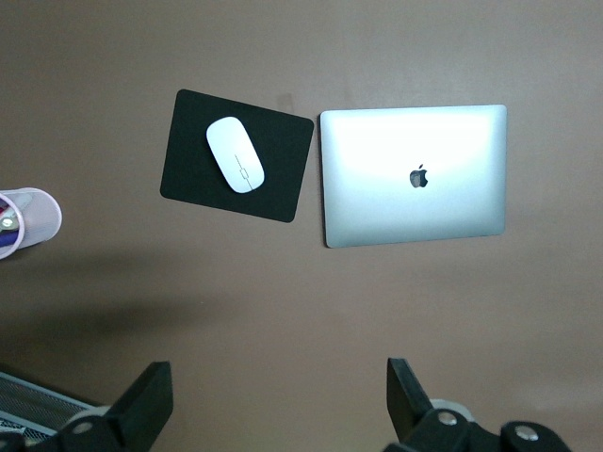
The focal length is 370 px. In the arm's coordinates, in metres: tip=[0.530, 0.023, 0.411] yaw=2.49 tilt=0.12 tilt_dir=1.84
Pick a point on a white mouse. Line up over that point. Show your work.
White mouse: at (231, 146)
Where the gripper would land: (273, 228)
Gap right in the picture ~ -0.058 m
Gap up in the picture ~ 0.126 m
Picture right, in the arm's axes = (cos(yaw), sin(yaw)) = (cos(2.49), sin(2.49)) = (-0.795, 0.606)
Picture up, in the arm's axes = (-sin(yaw), cos(yaw)) = (-0.606, -0.795)
Move = gap right * picture right + gap up * picture up = -0.058 * (-0.795, 0.606) + 0.126 * (-0.606, -0.795) = (-0.030, -0.135) m
Target = tip + move = (0.530, 0.023) + (-0.030, -0.135) = (0.500, -0.112) m
Length of the move = sqrt((-0.030)**2 + (-0.135)**2) = 0.138 m
Lined up to begin with (within 0.02 m)? 0.138 >= 0.02, so no
